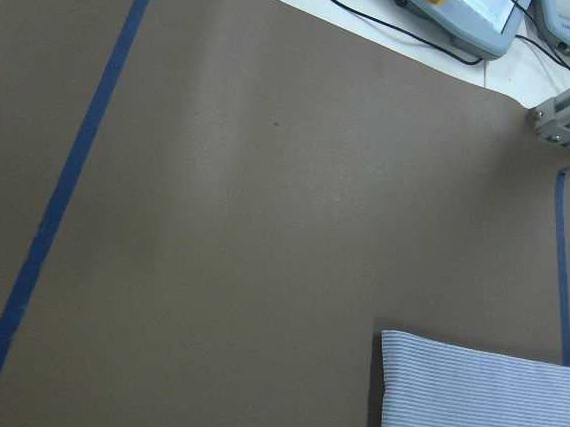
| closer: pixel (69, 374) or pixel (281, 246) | pixel (69, 374) |
